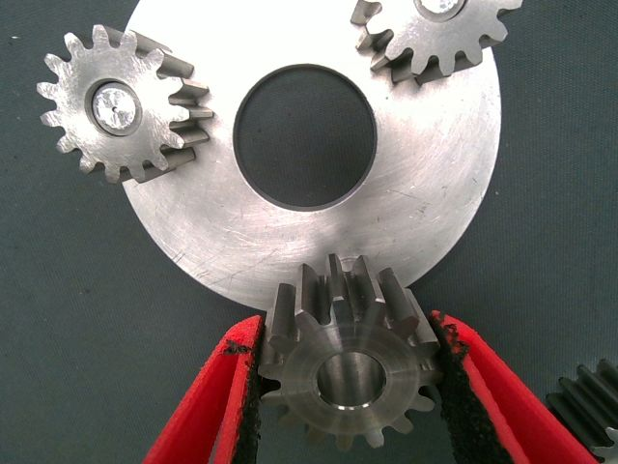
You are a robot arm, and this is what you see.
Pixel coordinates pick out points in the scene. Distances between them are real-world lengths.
distance from point (85, 441) to point (327, 257) is roughly 16.8 cm
Out of point (243, 291) and point (85, 441), closest to the camera is point (243, 291).
Point (409, 46) sits 9.8 cm from the camera.
Of point (572, 115) and point (327, 257), the camera is farther from point (572, 115).
